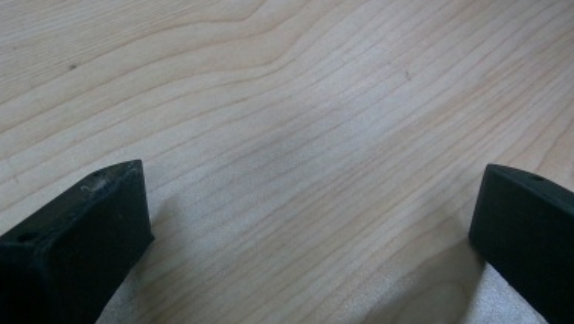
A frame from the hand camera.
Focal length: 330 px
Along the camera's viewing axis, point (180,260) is ninety-three millimetres out.
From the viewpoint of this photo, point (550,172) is one hundred eight millimetres away.
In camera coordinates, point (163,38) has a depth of one hundred twenty-seven millimetres.
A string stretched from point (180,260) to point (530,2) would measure one hundred seventy millimetres.
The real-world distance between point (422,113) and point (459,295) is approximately fifty-nine millimetres.
